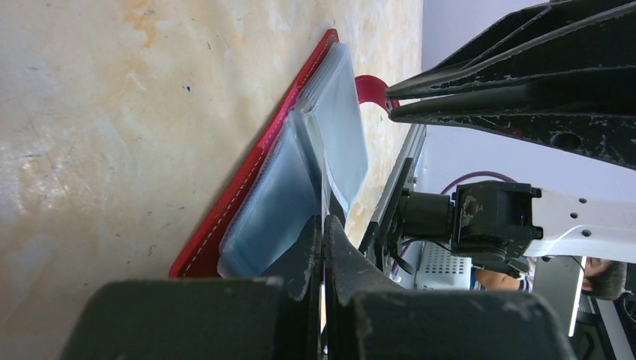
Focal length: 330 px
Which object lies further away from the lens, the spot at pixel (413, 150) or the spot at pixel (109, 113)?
It would be the spot at pixel (413, 150).

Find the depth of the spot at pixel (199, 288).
Approximately 0.033 m.

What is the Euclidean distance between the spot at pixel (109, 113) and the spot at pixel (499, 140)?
Roughly 0.702 m.

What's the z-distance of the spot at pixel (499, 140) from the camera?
It's roughly 0.647 m from the lens.

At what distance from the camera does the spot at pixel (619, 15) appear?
Around 0.104 m.

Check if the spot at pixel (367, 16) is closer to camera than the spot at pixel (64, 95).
No

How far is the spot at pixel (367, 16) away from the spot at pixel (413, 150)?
That's roughly 0.333 m.

